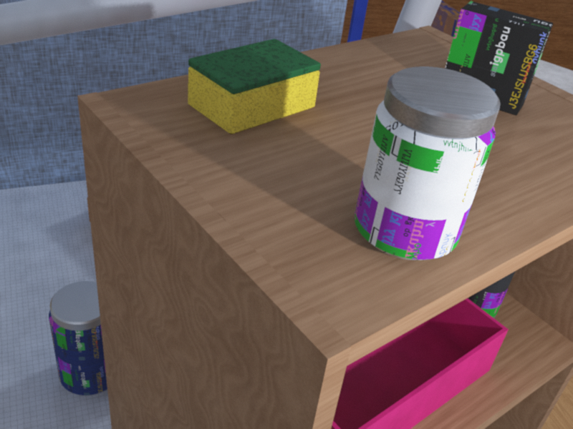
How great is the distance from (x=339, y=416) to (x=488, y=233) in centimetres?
24.6

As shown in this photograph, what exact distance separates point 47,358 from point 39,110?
47.3cm

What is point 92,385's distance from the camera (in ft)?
2.80

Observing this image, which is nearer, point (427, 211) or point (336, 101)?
point (427, 211)

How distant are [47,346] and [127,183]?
550 millimetres

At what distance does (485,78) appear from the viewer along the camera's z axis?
0.57 m

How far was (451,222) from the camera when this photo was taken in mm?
372

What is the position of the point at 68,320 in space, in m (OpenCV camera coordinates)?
(-0.270, 0.132, 0.785)

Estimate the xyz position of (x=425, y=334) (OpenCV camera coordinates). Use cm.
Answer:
(14.8, 12.7, 67.1)

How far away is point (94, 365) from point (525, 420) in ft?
1.81

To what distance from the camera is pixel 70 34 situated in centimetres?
108.7

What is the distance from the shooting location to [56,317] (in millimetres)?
789

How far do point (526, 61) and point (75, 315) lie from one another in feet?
1.94

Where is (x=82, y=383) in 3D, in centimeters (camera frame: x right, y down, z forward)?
(-27.3, 22.7, 84.8)

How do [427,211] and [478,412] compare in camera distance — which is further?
[478,412]

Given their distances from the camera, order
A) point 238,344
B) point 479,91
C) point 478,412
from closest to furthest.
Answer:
point 479,91
point 238,344
point 478,412

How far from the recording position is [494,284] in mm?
650

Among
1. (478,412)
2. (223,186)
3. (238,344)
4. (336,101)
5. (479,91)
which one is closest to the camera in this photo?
(479,91)

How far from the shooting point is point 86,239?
112.8 centimetres

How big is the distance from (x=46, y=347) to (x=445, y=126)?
0.78 metres

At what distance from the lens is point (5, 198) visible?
1.20 meters

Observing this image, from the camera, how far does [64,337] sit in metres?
0.80

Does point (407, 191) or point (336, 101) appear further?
point (336, 101)
